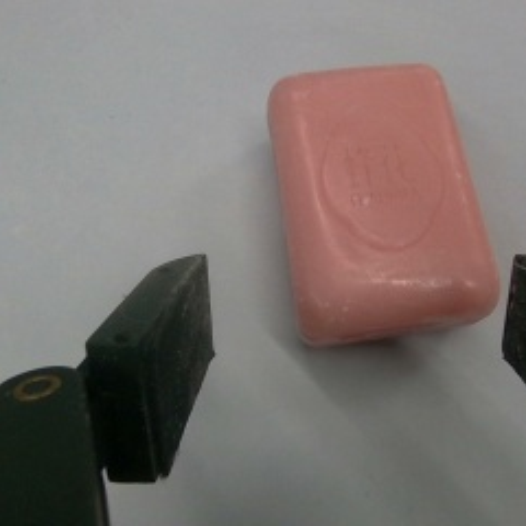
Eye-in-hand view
the soap bar at (x=378, y=198) - width (centimetres) = 5
the soap bar at (x=378, y=198) z-depth (centimetres) = 12
the soap bar at (x=378, y=198) estimated length (centimetres) = 7
